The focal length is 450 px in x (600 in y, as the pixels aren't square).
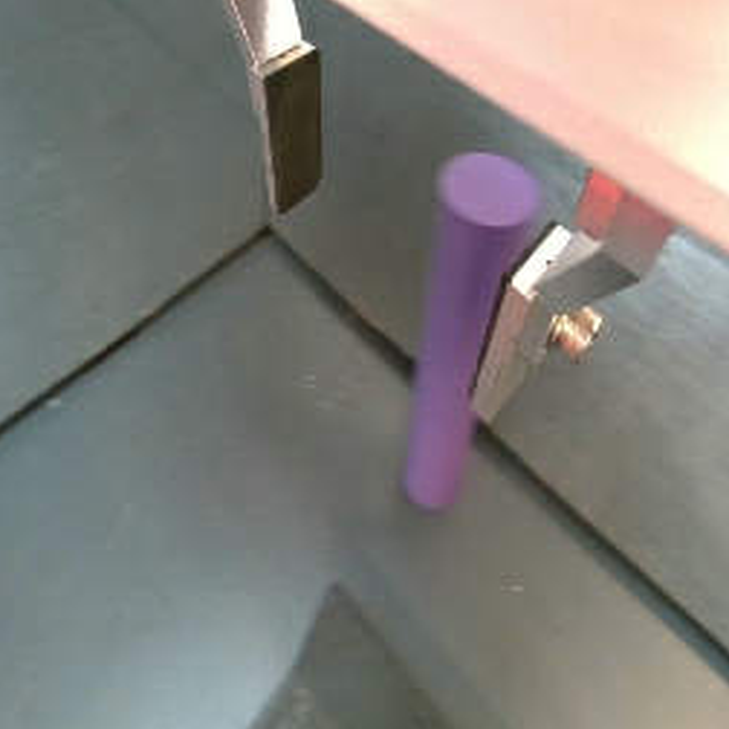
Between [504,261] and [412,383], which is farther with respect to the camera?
[412,383]

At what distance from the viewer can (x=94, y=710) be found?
20.6cm

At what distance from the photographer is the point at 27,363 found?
0.278m

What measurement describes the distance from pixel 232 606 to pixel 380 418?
119 mm

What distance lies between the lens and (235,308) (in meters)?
0.332

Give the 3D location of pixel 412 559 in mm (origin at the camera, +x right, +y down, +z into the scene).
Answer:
(26, 80, 246)

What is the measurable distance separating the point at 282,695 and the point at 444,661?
0.079 m

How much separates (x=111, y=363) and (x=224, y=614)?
16.0 cm

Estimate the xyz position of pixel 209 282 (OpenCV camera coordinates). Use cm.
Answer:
(-11.9, -4.8, 34.6)

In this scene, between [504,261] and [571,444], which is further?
[571,444]

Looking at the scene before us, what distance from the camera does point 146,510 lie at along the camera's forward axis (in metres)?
0.254

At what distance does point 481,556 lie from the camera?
248 mm

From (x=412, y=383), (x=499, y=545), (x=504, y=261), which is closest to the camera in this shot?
(x=504, y=261)

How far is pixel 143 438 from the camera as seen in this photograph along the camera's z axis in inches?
10.90

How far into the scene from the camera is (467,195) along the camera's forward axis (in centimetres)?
15.3

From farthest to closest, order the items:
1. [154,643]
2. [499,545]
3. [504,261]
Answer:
[499,545] → [154,643] → [504,261]

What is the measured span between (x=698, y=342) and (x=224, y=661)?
10.36 inches

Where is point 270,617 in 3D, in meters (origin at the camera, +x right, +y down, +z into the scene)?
(-0.048, 0.097, 0.229)

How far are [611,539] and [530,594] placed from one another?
0.049 m

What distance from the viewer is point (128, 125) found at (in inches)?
12.06

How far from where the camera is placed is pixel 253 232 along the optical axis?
1.194ft

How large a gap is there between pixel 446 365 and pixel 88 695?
0.668 feet

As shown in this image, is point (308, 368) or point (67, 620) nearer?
point (67, 620)
